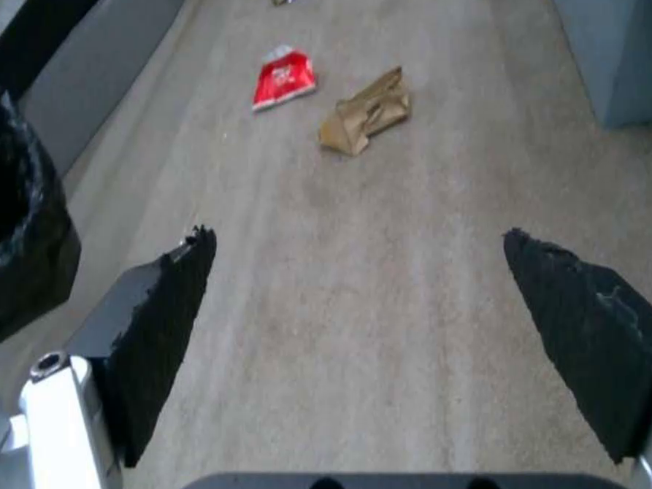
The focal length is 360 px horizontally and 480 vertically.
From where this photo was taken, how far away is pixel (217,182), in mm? 775 mm or so.
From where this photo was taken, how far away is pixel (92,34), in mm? 1083 mm or so.
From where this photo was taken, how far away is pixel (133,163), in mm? 943 mm or so.
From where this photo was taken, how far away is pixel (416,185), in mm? 582 mm or so.
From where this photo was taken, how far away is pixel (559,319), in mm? 96 mm or so.
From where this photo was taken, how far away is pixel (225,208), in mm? 724 mm or so.
